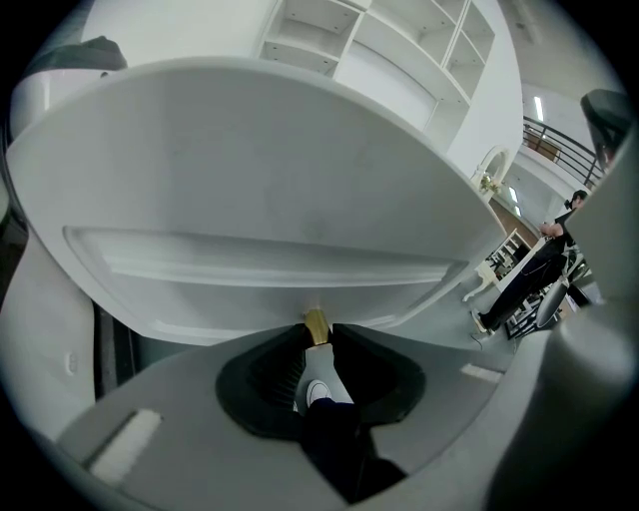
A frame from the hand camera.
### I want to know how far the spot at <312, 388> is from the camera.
approx. 46.1 centimetres

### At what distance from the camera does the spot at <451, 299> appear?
approx. 120.0 centimetres

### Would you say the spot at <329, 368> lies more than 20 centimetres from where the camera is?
yes

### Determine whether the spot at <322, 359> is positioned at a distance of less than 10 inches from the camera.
no

